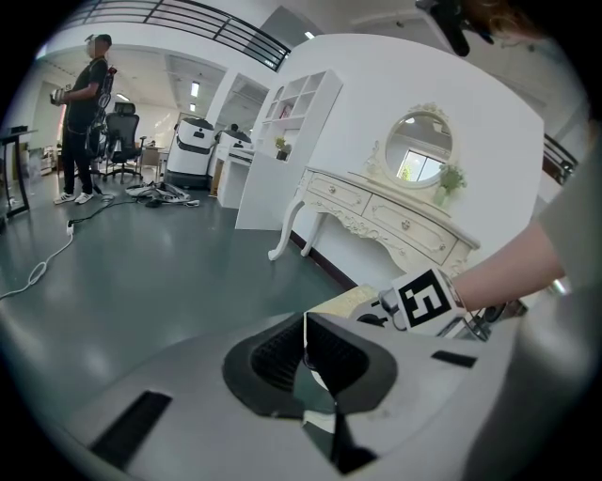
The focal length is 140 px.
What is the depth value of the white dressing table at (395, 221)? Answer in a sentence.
The white dressing table at (395, 221) is at a depth of 52.7 cm.
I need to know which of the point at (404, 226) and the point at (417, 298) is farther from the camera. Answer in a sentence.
Measured from the camera, the farther of the point at (404, 226) and the point at (417, 298) is the point at (404, 226).
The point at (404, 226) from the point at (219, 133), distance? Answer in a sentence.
From the point at (404, 226) to the point at (219, 133) it is 291.3 cm.
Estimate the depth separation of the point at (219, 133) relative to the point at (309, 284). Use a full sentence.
The depth of the point at (219, 133) minus the depth of the point at (309, 284) comes out to 84.5 cm.
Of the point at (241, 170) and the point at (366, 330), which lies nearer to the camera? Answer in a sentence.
In the comparison between the point at (241, 170) and the point at (366, 330), the closer to the camera is the point at (366, 330).
